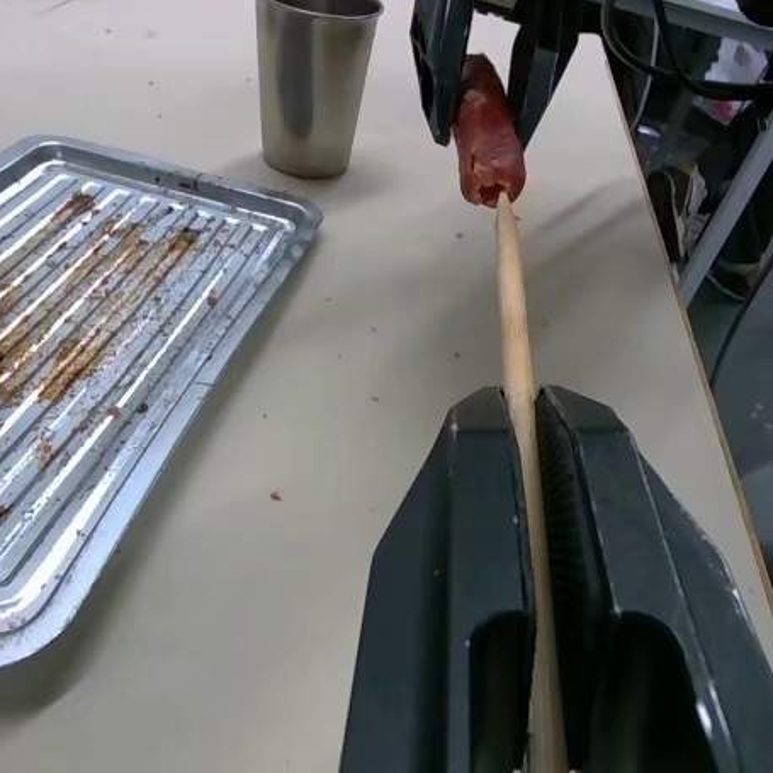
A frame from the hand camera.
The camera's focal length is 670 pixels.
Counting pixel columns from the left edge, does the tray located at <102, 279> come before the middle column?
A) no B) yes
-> B
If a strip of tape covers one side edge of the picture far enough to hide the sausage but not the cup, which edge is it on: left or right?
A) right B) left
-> A
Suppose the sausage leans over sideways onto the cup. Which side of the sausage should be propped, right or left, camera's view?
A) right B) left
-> B
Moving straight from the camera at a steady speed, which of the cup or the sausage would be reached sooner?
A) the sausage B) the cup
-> A
